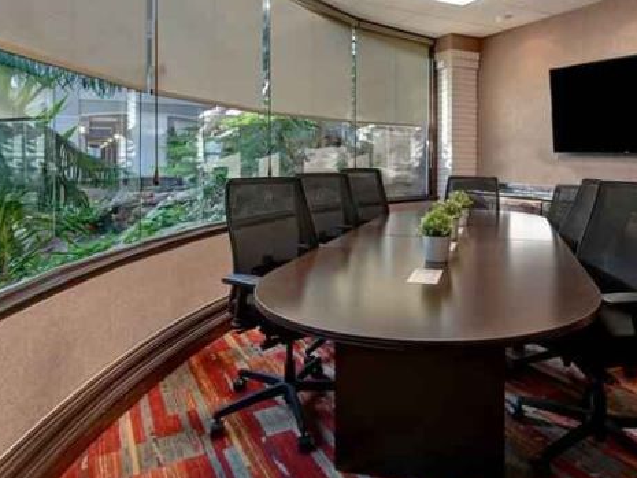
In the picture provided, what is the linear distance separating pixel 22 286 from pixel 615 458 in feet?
8.27

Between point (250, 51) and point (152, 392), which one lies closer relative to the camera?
point (152, 392)

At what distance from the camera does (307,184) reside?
11.6ft

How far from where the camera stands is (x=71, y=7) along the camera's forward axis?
2.30 meters

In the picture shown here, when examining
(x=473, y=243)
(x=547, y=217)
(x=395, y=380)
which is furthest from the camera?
(x=547, y=217)

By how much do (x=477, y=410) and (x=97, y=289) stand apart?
1.82 m

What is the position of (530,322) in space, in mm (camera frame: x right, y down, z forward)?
(598, 234, 1390)

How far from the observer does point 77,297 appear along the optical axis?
240 centimetres

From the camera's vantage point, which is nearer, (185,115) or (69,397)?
(69,397)

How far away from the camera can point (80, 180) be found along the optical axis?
260cm

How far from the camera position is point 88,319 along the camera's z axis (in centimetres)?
250

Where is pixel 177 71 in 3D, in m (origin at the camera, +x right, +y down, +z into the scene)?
(-0.87, -1.06, 3.30)

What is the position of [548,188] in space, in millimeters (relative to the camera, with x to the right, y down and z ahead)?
(2487, -546, 5264)

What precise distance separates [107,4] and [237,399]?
2.09 meters

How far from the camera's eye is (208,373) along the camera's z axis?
125 inches

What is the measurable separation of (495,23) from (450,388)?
4.80 m

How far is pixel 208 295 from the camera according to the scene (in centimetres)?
384

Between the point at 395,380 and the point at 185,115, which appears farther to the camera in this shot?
the point at 185,115

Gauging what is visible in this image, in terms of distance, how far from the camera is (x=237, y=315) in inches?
95.5

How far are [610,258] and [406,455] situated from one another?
1335 millimetres

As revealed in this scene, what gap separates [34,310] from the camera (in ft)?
6.88

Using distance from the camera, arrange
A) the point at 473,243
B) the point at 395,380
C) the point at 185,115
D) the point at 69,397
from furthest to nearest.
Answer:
the point at 185,115 → the point at 473,243 → the point at 69,397 → the point at 395,380

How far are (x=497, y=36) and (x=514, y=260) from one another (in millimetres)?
4452
